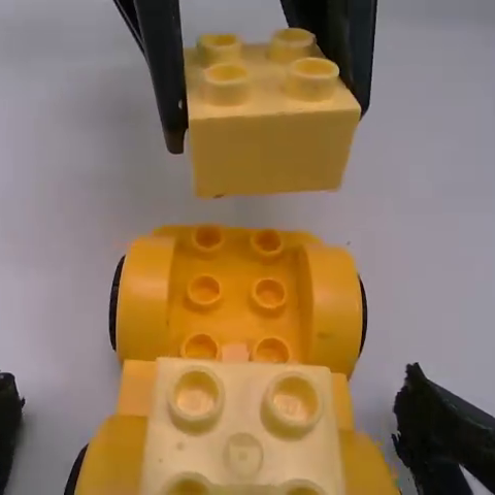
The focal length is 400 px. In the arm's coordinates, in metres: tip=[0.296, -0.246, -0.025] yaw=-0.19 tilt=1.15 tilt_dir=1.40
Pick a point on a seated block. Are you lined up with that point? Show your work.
Seated block: pixel (243, 425)
Where the gripper would land if it went straight down: (205, 397)
Error right in the image ≈ 0.007 m
Error up in the image ≈ -0.014 m
Image right, in the arm's axes = (cos(yaw), sin(yaw)) = (cos(-0.19), sin(-0.19)) = (0.982, -0.189)
Image up, in the arm's axes = (-sin(yaw), cos(yaw)) = (0.189, 0.982)
Move = error right × image right + error up × image up = 0.007 × (0.982, -0.189) + (-0.014) × (0.189, 0.982) = (0.004, -0.015) m
New position = tip + move = (0.296, -0.246) + (0.004, -0.015) = (0.300, -0.261) m
Length of the move = √(0.004² + (-0.015)²) = 0.016 m
Lined up (within 0.02 m)? 0.016 < 0.02, so yes
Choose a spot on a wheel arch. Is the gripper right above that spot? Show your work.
Wheel arch: pixel (145, 299)
Where the gripper would land if it went straight down: (205, 397)
Error right in the image ≈ -0.013 m
Error up in the image ≈ 0.016 m
Image right, in the arm's axes = (cos(yaw), sin(yaw)) = (cos(-0.19), sin(-0.19)) = (0.982, -0.189)
Image up, in the arm's axes = (-sin(yaw), cos(yaw)) = (0.189, 0.982)
Move = error right × image right + error up × image up = -0.013 × (0.982, -0.189) + 0.016 × (0.189, 0.982) = (-0.010, 0.018) m
New position = tip + move = (0.296, -0.246) + (-0.010, 0.018) = (0.286, -0.228) m
Length of the move = √((-0.010)² + 0.018²) = 0.021 m
Lined up (within 0.02 m)? 0.021 ≥ 0.02, so no
